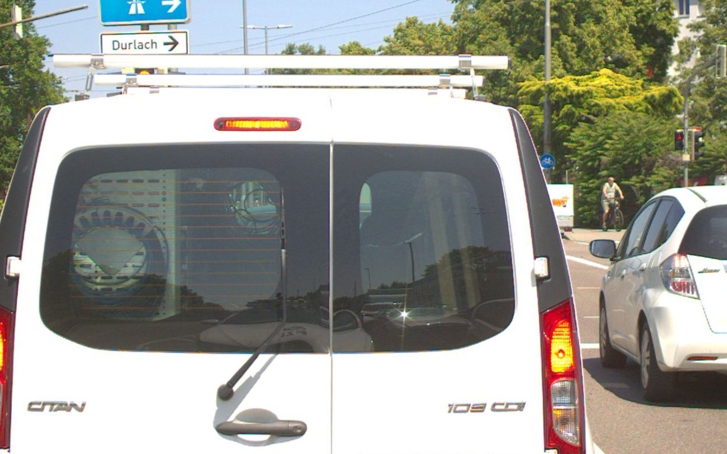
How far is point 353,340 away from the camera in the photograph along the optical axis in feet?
17.3

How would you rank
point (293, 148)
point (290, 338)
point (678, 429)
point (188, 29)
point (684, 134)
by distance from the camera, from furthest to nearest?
point (684, 134) → point (188, 29) → point (678, 429) → point (293, 148) → point (290, 338)

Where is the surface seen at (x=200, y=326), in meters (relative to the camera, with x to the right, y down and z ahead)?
(-0.49, 0.30, 6.08)

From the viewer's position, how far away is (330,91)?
20.6ft

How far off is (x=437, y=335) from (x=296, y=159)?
0.65 metres

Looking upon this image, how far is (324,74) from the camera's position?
18.6 ft

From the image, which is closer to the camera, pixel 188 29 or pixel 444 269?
pixel 444 269

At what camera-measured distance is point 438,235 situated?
5.85m

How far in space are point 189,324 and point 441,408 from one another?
0.78 metres

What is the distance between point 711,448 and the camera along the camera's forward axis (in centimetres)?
1182

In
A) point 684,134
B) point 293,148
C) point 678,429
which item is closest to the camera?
point 293,148

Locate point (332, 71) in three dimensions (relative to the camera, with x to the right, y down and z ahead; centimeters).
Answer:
(-8, -41, 544)

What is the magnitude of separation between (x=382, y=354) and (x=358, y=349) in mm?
65

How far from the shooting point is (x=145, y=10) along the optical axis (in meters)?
27.1

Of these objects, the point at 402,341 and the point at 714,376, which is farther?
the point at 714,376

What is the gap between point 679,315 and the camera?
45.2ft

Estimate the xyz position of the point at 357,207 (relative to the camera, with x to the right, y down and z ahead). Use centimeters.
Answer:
(-1, -5, 529)

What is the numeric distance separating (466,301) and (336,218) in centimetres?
96

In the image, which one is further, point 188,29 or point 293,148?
point 188,29

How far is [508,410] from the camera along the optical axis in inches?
209

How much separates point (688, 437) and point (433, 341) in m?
7.39

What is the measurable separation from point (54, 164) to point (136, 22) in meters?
22.0

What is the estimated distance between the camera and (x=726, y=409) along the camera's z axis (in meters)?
14.0
